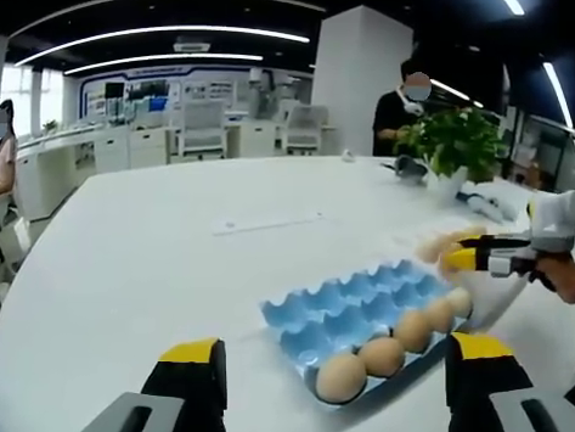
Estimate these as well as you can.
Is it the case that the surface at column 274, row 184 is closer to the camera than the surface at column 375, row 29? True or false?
True
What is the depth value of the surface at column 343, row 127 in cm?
About 309.9 centimetres
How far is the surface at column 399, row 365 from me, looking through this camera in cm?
About 18.4 centimetres
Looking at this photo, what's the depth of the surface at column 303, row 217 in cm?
About 55.5 centimetres
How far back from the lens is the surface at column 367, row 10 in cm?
About 249.1 centimetres
